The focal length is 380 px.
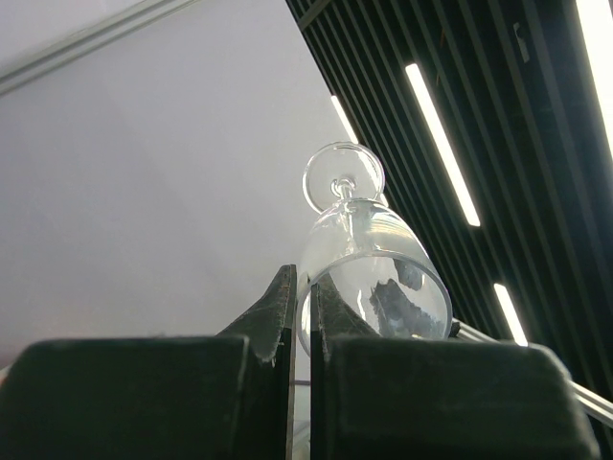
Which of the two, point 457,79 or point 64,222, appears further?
point 457,79

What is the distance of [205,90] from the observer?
0.801 metres

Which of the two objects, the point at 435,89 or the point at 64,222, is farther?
the point at 435,89

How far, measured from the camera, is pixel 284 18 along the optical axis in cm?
83.6

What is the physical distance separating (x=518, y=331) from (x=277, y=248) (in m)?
2.720

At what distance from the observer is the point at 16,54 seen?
63.7cm

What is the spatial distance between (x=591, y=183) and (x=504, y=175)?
46.8 cm

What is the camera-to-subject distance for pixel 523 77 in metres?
1.766

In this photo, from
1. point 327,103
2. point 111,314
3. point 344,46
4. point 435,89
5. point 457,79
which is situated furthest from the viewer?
point 344,46

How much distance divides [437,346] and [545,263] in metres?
2.758

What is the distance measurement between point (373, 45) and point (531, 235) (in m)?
1.644

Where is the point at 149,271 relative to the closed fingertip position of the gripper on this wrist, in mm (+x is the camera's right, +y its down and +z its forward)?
(-340, 71, 666)

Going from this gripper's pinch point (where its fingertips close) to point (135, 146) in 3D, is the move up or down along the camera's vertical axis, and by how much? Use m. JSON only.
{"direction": "up", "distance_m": 0.193}

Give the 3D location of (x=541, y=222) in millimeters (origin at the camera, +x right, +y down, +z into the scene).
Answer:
(1335, -49, 2110)

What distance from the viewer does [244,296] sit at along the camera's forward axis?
2.947 ft

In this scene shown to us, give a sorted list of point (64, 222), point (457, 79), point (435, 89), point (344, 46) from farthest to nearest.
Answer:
point (344, 46)
point (435, 89)
point (457, 79)
point (64, 222)

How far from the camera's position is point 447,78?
2.179m

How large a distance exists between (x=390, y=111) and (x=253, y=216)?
2272mm

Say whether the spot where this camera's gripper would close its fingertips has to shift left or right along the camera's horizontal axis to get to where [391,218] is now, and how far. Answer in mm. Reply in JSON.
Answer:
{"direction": "right", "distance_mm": 40}

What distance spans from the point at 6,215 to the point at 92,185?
161 mm

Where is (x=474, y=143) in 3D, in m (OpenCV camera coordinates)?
(1.030, -0.541, 2.288)

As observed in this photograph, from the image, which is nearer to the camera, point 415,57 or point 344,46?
point 415,57

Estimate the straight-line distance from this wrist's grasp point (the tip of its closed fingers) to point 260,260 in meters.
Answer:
0.757

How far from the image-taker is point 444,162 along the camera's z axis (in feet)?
8.375

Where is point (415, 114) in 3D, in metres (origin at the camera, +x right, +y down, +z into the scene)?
(0.754, -0.813, 2.599)

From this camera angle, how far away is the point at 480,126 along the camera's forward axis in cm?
211.0

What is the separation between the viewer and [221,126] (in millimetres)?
824
